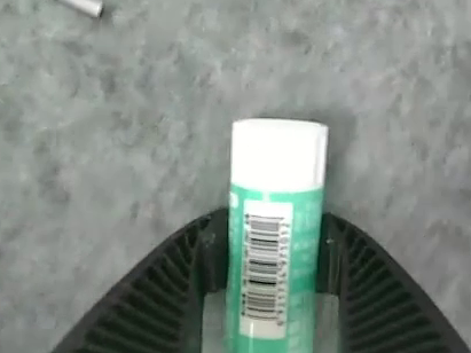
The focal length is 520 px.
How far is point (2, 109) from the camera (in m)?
0.120
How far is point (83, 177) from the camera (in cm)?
12.5
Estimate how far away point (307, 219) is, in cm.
11.7
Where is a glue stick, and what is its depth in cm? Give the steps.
Location: (277, 154)
Opposite edges: (228, 268), (315, 272)
Apparent span = √((315 − 228)² + (272 − 268)²) = 87 px
Real span ≈ 2.0 cm
Depth = focal length × real span / apparent span = 520 × 2.0 / 87 = 12.0 cm
